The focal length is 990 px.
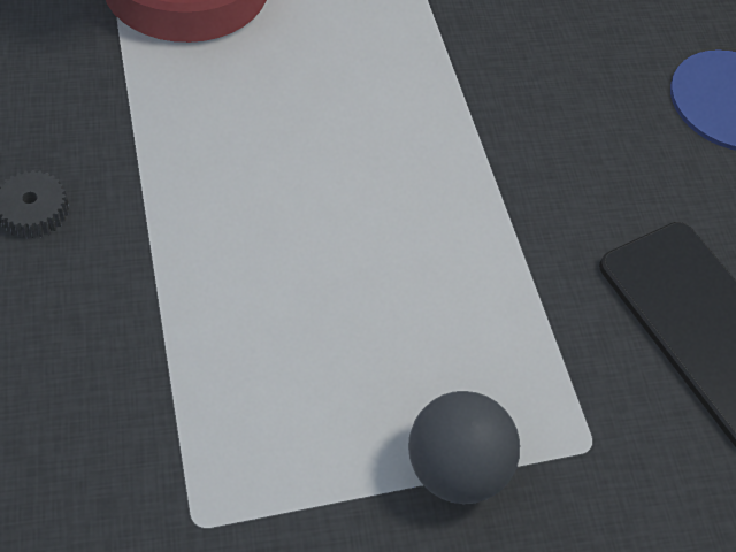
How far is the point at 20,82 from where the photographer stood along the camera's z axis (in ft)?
2.113

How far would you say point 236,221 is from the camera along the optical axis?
60.2 cm

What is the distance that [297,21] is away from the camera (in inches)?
27.43

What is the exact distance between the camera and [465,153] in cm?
64.7

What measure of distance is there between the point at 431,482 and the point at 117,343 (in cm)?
19.2

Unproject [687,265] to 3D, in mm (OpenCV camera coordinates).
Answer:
(195, -7, 606)

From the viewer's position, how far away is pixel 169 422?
529mm

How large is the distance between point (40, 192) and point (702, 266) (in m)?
0.399

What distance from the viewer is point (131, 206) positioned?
600 millimetres

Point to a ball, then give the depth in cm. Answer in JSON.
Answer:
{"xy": [464, 447], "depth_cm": 47.8}

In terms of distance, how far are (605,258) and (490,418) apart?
0.540 ft

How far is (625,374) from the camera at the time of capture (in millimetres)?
570

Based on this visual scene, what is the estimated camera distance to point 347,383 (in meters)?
0.551

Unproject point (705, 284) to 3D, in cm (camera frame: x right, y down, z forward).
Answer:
(20.4, 0.5, 59.9)

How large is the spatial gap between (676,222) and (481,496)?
239 millimetres

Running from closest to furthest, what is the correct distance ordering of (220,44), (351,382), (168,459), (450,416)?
1. (450,416)
2. (168,459)
3. (351,382)
4. (220,44)

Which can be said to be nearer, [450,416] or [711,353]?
[450,416]
